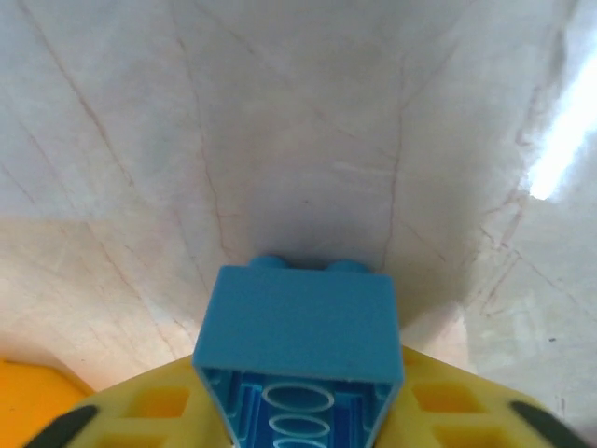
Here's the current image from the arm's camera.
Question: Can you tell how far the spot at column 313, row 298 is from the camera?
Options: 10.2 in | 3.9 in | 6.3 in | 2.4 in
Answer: 2.4 in

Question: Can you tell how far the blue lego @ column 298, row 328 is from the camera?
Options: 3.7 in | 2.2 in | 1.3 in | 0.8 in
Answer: 2.2 in

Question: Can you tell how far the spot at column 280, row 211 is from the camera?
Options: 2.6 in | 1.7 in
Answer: 2.6 in

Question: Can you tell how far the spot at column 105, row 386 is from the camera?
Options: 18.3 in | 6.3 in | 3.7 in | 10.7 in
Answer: 6.3 in

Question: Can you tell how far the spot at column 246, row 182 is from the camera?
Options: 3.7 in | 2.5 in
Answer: 2.5 in

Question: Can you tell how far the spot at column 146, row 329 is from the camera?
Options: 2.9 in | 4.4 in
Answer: 4.4 in

